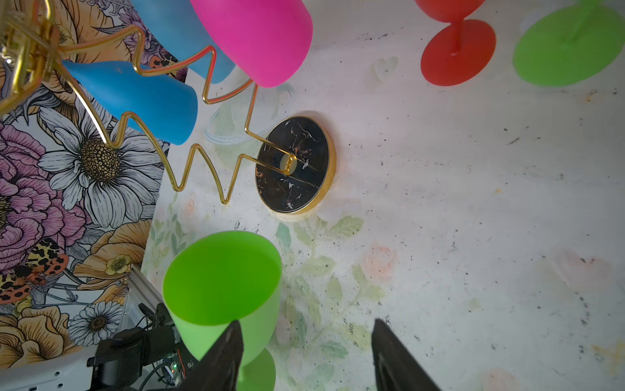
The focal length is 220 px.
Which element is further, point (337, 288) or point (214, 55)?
point (337, 288)

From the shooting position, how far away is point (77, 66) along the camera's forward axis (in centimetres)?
23.1

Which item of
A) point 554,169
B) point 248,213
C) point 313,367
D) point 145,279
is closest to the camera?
point 554,169

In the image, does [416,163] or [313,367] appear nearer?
[416,163]

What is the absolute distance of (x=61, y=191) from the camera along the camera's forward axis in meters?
0.528

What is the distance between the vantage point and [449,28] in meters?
0.272

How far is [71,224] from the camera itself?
0.555 metres

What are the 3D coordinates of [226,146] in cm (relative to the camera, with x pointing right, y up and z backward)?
(-18.2, 12.9, -49.9)

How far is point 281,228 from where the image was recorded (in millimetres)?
383

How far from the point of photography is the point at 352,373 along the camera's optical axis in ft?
0.955

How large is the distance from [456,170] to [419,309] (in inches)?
6.19

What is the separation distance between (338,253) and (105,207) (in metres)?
0.665

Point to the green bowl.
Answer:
(219, 277)

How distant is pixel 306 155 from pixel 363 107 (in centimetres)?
10.8

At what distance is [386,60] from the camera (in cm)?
31.3

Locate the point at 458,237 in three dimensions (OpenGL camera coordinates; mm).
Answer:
(171, -32, -245)

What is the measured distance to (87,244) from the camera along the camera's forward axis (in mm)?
587

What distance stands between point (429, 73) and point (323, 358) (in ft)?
1.278
